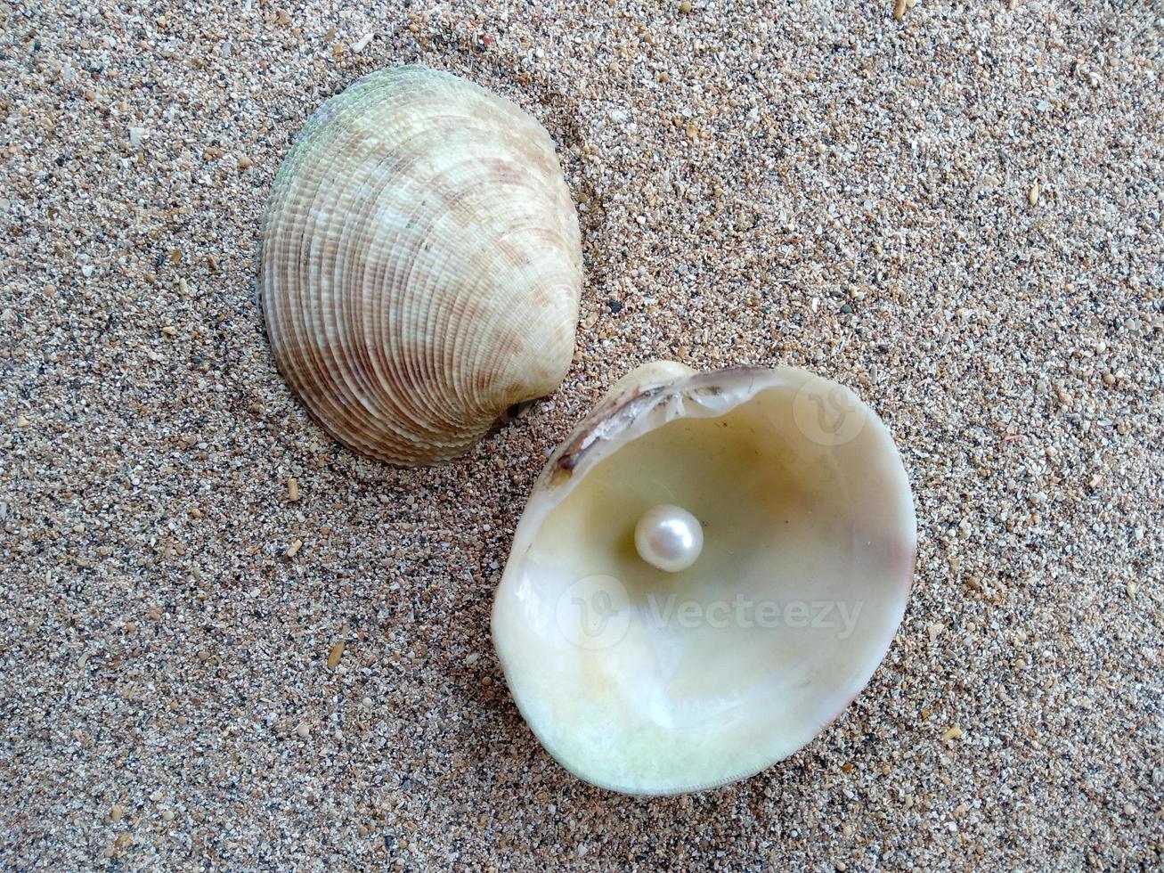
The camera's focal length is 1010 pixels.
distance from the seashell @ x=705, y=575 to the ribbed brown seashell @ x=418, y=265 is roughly 4.7 cm
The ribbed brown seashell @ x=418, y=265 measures 4.3 cm across.
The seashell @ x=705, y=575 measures 5.0 cm across.
